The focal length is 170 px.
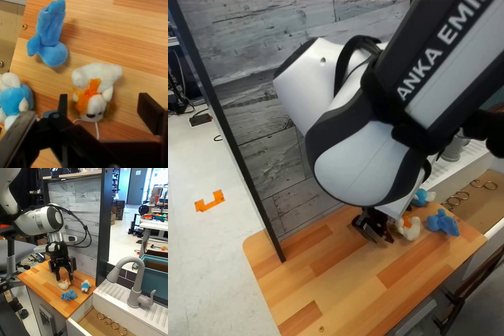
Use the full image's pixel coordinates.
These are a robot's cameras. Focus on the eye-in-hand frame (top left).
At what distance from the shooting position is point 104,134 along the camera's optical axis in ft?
0.67

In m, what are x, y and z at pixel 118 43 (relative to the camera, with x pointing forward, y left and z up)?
(0.198, -0.039, 0.046)

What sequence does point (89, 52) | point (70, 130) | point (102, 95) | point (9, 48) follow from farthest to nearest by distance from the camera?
point (9, 48), point (89, 52), point (102, 95), point (70, 130)

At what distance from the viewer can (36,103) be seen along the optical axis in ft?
0.74

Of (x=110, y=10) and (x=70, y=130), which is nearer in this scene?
(x=70, y=130)

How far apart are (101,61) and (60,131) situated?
0.405ft

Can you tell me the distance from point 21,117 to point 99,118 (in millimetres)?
98

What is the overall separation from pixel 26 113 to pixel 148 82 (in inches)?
5.33

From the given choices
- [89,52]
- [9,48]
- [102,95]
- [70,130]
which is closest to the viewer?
[70,130]

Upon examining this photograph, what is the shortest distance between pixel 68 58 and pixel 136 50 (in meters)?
0.08

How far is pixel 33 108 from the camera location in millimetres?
228

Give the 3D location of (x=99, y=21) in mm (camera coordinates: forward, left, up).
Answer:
(202, -18, 73)

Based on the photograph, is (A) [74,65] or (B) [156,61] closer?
(B) [156,61]

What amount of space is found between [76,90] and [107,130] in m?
0.06

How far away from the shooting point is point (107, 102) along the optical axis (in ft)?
0.62

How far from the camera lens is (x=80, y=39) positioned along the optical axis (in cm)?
20.9

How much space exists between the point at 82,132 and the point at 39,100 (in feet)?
0.48

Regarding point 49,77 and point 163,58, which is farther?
point 49,77

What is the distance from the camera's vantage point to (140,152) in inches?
3.47

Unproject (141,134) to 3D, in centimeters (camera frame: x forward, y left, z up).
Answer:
(19.5, -6.4, -5.7)

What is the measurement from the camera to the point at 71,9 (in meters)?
0.21

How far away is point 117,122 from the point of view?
201mm

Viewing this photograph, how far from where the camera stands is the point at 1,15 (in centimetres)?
33.4
